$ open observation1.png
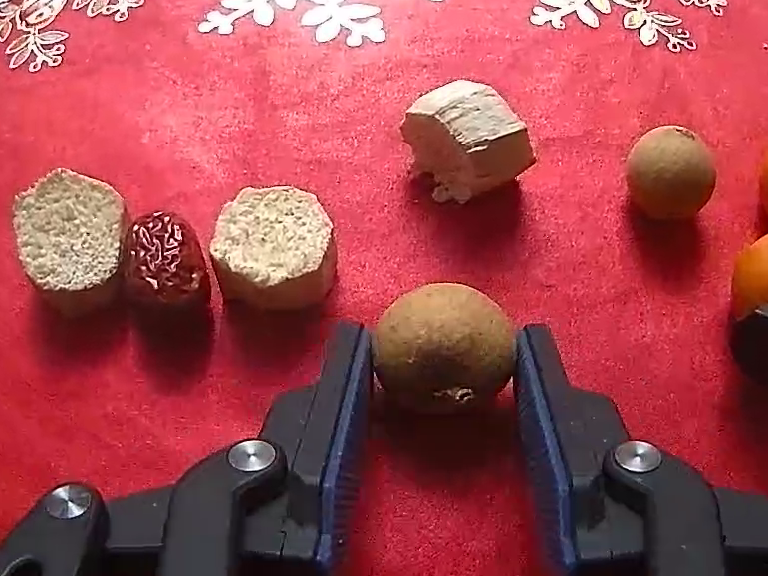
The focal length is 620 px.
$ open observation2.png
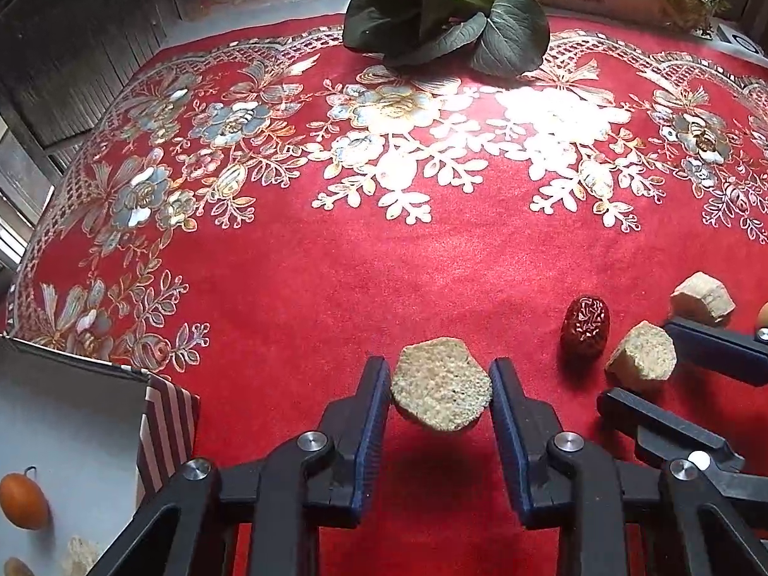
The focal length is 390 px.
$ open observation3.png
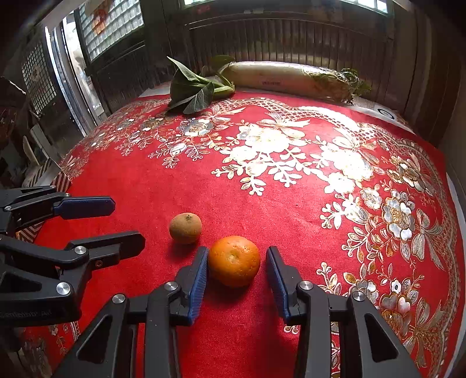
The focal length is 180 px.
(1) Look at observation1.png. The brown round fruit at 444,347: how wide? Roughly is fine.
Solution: 0.03 m
